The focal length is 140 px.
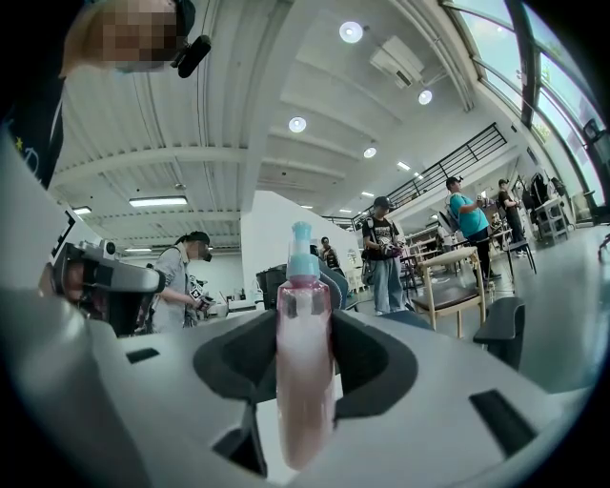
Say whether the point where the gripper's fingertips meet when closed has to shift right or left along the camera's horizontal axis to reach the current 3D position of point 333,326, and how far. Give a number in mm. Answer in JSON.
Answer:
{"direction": "right", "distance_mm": 28}

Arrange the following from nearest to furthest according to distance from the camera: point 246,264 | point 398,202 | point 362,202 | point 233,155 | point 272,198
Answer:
point 233,155 → point 246,264 → point 272,198 → point 398,202 → point 362,202

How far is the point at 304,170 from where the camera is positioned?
236.30 inches

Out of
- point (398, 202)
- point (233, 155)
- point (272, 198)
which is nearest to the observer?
point (233, 155)

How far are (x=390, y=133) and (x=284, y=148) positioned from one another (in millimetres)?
4345

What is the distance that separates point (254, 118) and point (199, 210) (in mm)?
2564

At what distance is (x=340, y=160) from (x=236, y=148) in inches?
214.59

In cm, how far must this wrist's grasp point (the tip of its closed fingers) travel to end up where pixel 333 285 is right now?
41.0

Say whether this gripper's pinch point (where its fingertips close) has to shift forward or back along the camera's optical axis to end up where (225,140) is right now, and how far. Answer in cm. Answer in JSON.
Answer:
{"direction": "forward", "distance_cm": 144.0}

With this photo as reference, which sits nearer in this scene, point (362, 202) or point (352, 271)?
point (352, 271)

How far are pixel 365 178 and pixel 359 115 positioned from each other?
2782 mm

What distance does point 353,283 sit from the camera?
3991 millimetres

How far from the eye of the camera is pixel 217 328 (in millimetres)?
62

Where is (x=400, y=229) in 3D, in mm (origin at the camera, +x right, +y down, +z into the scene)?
(3638, -468, 4838)

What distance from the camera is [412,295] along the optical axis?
2233mm

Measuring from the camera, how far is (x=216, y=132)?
139.7 centimetres

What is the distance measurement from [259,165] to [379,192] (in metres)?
6.323

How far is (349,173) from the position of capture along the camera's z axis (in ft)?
21.754

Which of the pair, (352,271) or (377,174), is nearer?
(352,271)

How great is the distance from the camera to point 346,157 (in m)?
5.749

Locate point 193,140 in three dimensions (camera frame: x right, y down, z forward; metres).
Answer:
(-1.447, -1.325, 1.372)

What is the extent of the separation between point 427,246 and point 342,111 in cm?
557.3

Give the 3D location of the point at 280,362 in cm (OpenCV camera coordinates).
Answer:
(-1.7, 8.4, 8.2)

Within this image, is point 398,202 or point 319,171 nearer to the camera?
point 398,202

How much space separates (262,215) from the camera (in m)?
3.479

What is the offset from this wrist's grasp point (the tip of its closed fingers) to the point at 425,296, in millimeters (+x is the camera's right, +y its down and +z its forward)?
(849, 332, 683)

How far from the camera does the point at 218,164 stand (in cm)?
189.9
